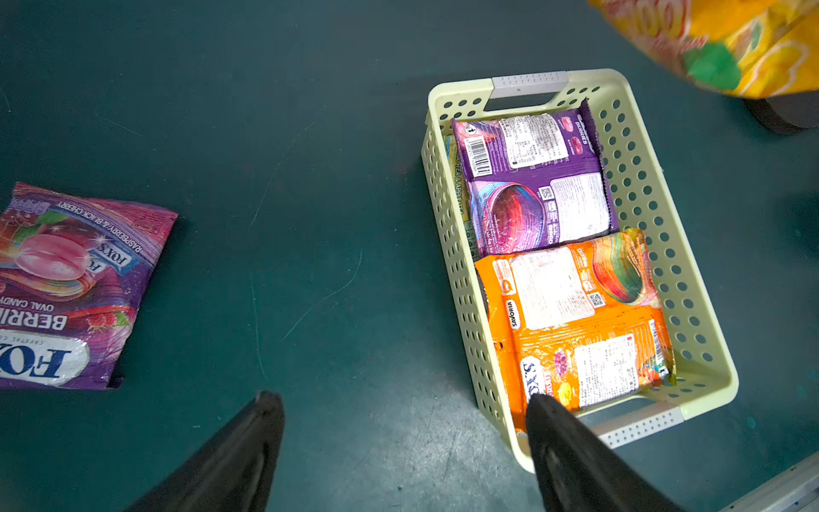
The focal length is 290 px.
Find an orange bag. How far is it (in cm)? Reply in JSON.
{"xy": [573, 301], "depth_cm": 24.8}
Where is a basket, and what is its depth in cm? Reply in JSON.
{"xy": [706, 386], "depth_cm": 24.4}
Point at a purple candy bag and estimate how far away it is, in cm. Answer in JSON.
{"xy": [541, 203], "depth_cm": 25.8}
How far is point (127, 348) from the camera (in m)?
0.25
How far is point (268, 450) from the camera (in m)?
0.09
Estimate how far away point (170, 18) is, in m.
0.32
